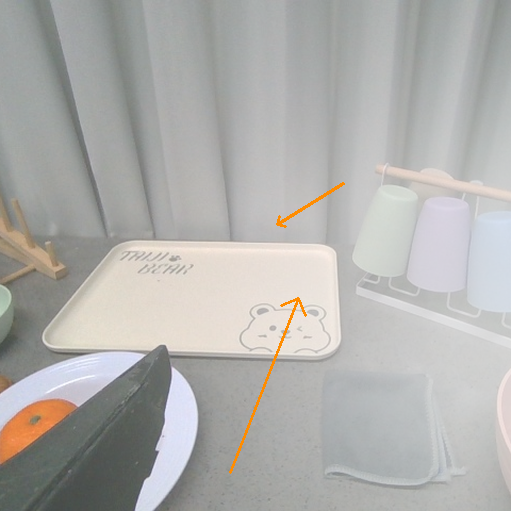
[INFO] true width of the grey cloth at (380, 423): 124 mm.
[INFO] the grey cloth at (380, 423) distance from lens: 429 mm.
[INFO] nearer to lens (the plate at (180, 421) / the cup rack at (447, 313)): The plate.
